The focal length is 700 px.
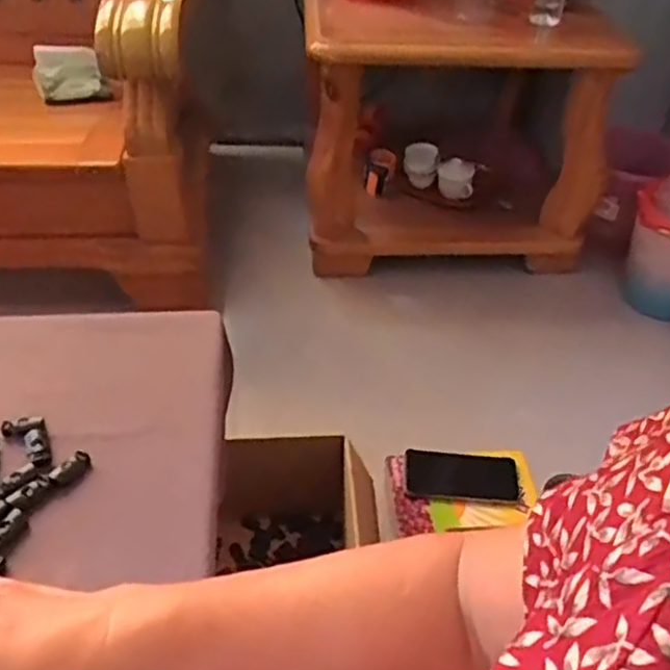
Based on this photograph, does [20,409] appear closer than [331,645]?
No

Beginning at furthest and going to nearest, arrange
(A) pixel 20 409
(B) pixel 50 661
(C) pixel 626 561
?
(A) pixel 20 409 > (B) pixel 50 661 > (C) pixel 626 561

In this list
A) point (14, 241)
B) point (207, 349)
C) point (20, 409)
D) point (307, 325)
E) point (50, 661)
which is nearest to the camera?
point (50, 661)

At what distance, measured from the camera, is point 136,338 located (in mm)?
575

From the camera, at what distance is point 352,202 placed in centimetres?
163.7

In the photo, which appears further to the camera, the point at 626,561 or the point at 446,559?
the point at 446,559

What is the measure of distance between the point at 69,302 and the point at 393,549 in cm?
119.5

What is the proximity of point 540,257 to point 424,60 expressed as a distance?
49.9 cm

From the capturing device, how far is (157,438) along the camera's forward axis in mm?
507

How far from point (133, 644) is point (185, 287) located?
114.7cm

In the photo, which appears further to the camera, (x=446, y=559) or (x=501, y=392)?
(x=501, y=392)

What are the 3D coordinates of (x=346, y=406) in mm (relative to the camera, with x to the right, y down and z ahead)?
(33, 195, 1892)

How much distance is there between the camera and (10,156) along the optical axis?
1.318m

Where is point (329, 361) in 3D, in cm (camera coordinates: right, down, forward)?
(-1.4, 6.9, 180.0)

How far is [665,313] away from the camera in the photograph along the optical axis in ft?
5.083

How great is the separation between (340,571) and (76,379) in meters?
0.280

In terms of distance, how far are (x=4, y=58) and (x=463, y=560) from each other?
171.4 cm

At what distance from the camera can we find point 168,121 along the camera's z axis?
124.2cm

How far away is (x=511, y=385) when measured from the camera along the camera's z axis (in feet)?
5.837

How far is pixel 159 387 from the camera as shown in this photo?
541 mm

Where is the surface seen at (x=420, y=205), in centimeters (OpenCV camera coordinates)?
(21.1, -31.8, 170.6)

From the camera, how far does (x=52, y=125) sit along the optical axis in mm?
1421

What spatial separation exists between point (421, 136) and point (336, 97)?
0.359 m
